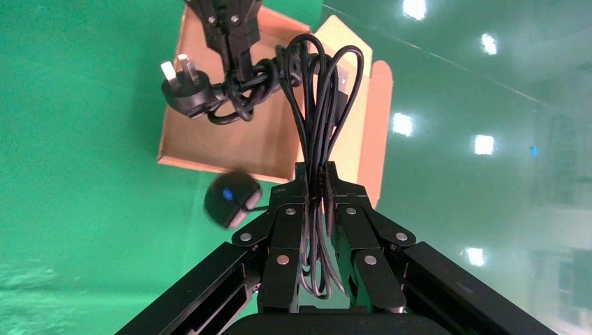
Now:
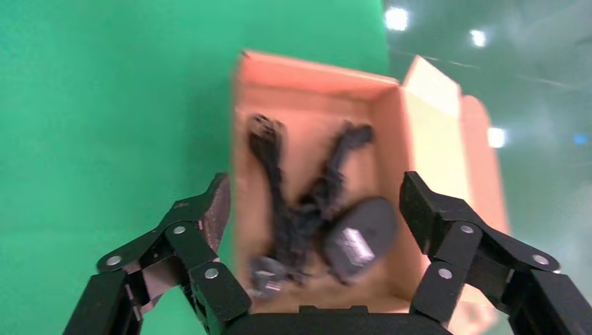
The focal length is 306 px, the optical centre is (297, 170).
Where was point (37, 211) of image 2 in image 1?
[35, 49]
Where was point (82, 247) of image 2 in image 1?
[62, 80]
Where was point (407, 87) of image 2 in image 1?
[316, 35]
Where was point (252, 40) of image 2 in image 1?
out of view
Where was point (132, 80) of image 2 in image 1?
out of view
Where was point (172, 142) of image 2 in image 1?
[134, 30]
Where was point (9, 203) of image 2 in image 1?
[17, 38]
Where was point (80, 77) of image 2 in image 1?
out of view
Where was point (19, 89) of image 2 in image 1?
out of view
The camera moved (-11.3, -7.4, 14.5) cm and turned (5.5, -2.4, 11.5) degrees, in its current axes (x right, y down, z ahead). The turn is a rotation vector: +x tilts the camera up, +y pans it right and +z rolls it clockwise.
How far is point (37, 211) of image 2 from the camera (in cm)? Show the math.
In image 1: (35, 49)
Lens distortion: small
Without the rotation = (35, 49) rotated by (-5.5, 2.4, -11.5) degrees = (48, 135)
Shift in y = 135 - 211 = -76 px
Pixels from centre = 135 - 170 = -35 px
Depth = (focal length * move down - pixels from centre * move ahead) / shift = (306 * (-7.4) - (-35) * 14.5) / (-76) = (-2264.4 - (-507.5)) / (-76) = -1756.9 / (-76) = 23.1 cm
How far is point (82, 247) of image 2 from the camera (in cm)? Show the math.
In image 1: (62, 80)
Lens distortion: small
Without the rotation = (62, 80) rotated by (-5.5, 2.4, -11.5) degrees = (76, 158)
Shift in y = 158 - 247 = -89 px
Pixels from centre = 158 - 170 = -12 px
Depth = (focal length * move down - pixels from centre * move ahead) / shift = (306 * (-7.4) - (-12) * 14.5) / (-89) = (-2264.4 - (-174)) / (-89) = -2090.4 / (-89) = 23.5 cm
